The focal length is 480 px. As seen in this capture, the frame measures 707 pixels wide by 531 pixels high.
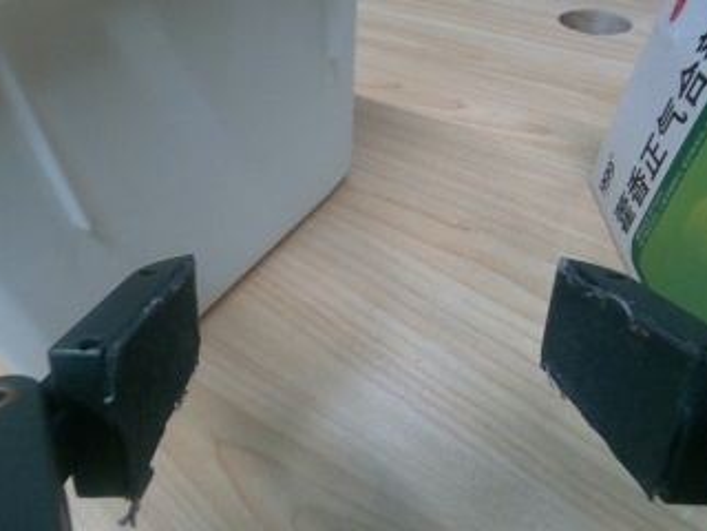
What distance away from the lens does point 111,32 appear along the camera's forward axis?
0.096 meters

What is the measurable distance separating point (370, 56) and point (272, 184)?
196 millimetres

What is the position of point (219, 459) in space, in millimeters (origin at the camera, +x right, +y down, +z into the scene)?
(-40, 57, 140)

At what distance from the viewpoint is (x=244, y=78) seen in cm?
13.9

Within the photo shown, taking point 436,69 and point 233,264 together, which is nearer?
point 233,264

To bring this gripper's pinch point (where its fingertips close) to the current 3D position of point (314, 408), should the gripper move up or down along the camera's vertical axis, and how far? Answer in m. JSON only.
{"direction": "down", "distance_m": 0.039}

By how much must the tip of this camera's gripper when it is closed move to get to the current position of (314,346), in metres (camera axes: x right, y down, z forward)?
(-0.015, 0.022, 0.054)

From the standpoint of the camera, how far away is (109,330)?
0.217 ft

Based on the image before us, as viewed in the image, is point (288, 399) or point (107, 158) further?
point (288, 399)

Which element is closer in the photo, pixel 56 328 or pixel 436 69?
pixel 56 328

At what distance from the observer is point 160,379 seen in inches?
3.04

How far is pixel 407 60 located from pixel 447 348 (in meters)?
0.225

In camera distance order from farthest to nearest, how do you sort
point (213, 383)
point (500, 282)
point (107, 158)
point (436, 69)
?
point (436, 69) → point (500, 282) → point (213, 383) → point (107, 158)

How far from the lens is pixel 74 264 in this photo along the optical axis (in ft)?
0.373

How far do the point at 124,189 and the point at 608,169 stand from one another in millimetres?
191

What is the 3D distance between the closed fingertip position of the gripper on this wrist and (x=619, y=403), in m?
0.055

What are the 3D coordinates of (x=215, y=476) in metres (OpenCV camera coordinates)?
(-0.040, 0.061, 0.136)

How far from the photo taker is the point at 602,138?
0.256 m

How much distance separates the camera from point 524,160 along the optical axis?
0.243 metres

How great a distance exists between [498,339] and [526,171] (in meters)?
0.103

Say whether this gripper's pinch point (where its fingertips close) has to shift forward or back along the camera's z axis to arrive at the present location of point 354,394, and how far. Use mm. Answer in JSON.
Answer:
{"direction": "forward", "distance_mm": 42}

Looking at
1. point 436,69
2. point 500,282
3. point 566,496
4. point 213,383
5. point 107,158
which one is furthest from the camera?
point 436,69

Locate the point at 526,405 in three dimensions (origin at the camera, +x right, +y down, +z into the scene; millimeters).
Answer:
(54, 44, 153)

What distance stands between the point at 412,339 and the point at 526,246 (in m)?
0.068

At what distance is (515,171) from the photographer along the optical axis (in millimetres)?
236

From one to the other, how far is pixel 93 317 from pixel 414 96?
0.836 ft

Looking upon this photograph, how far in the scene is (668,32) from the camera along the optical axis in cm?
17.0
